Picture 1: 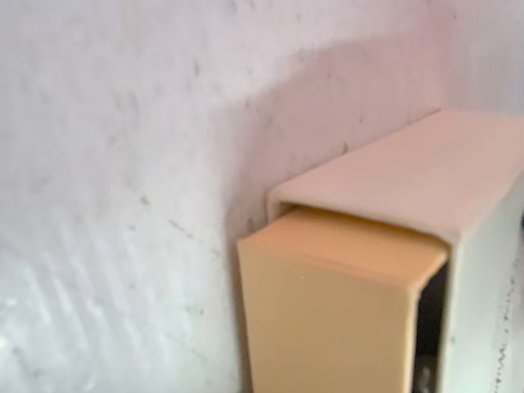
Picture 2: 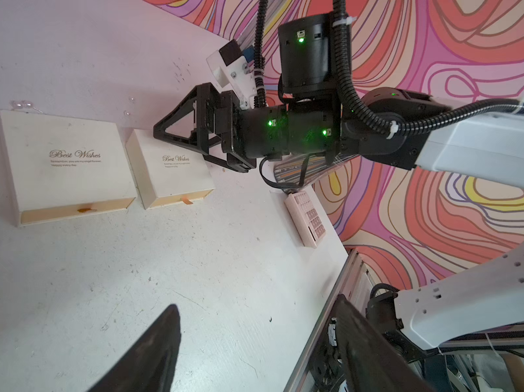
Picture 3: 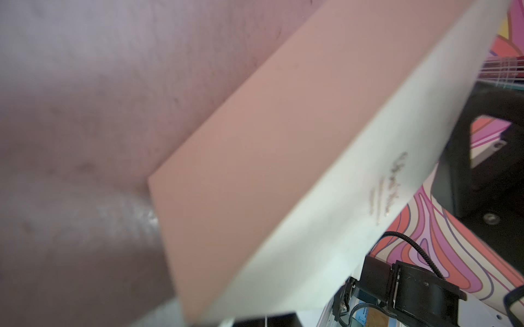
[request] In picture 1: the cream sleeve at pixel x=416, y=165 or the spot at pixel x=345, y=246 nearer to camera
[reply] spot at pixel x=345, y=246
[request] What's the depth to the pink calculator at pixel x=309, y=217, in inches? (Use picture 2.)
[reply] 19.9
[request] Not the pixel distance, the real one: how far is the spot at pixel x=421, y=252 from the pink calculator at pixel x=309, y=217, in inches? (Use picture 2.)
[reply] 13.4
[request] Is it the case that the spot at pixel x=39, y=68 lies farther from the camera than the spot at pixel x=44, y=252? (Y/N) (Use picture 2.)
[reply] Y
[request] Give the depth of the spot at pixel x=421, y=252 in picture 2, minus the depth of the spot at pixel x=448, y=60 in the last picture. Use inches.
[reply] 21.7
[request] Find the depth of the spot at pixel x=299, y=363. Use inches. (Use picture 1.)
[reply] 3.4
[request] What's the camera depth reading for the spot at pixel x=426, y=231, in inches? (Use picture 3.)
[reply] 21.4
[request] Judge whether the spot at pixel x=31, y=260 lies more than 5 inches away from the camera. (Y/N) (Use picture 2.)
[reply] Y
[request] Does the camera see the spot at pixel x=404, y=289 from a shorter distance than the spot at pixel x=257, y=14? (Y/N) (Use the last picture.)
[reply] N
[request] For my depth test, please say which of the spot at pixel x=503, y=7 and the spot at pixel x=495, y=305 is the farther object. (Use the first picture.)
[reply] spot at pixel x=503, y=7
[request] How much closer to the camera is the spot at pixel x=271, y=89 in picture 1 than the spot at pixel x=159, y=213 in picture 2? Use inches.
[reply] 7.8
